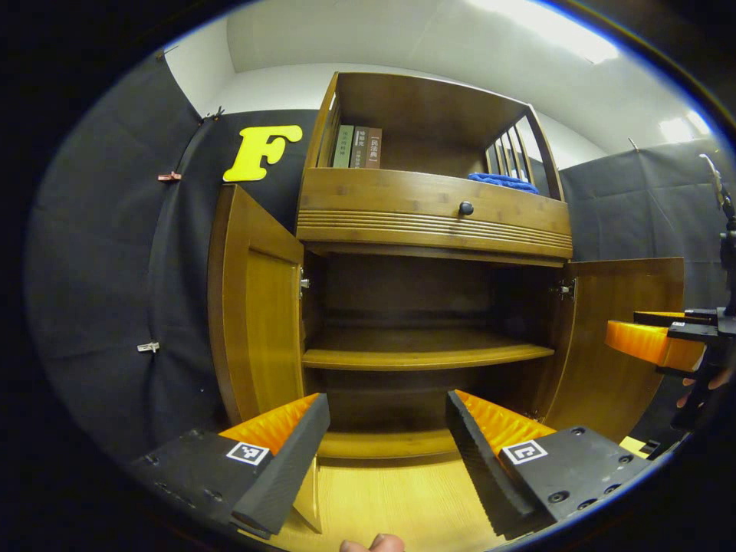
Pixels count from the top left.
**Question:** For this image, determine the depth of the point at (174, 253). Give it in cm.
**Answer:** Around 72.1 cm.

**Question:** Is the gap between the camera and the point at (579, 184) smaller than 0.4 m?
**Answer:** No.

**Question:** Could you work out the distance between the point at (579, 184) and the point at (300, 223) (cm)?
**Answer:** Around 138.3 cm.

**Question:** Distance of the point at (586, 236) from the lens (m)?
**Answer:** Around 0.838 m.

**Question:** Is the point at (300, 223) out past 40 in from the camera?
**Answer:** No.

